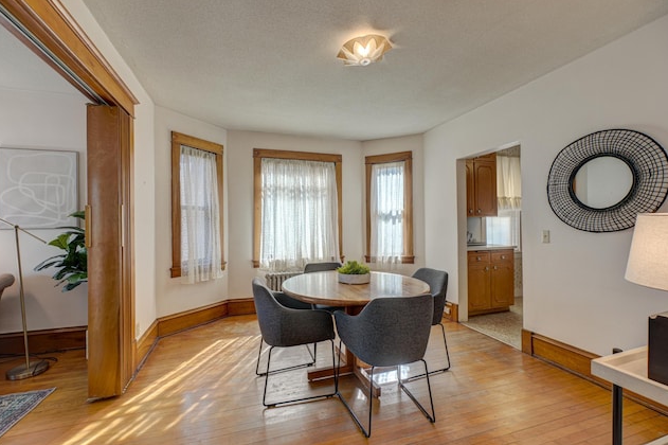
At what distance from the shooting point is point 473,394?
7.31 feet

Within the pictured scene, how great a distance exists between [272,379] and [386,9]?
2757 mm

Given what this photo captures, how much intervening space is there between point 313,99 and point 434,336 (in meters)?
2.88

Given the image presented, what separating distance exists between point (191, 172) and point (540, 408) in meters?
4.00

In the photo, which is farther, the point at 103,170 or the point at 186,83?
the point at 186,83

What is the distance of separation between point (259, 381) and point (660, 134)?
3.33m

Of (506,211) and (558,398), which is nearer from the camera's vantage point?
(558,398)

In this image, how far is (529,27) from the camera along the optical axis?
2.03 metres

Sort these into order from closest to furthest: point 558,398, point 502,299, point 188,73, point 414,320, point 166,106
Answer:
1. point 414,320
2. point 558,398
3. point 188,73
4. point 166,106
5. point 502,299

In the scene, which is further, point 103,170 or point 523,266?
point 523,266

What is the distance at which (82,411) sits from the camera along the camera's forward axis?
2.06 meters

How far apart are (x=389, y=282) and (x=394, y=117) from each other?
2136 mm

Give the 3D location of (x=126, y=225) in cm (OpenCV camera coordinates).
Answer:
(-158, 2, 231)

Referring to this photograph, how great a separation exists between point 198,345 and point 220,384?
0.91 m

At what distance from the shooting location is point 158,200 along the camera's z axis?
131 inches

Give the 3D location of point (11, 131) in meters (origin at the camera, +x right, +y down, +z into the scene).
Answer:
(-3.06, -0.85, 2.88)

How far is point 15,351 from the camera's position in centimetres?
289

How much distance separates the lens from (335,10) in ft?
6.06

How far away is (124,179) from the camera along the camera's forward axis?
7.47 feet

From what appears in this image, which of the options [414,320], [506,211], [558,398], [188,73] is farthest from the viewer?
[506,211]

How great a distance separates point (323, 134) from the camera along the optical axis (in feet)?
14.5

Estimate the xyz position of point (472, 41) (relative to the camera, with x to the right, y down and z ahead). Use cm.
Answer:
(99, -129, 219)

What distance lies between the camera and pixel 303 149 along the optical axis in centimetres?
454
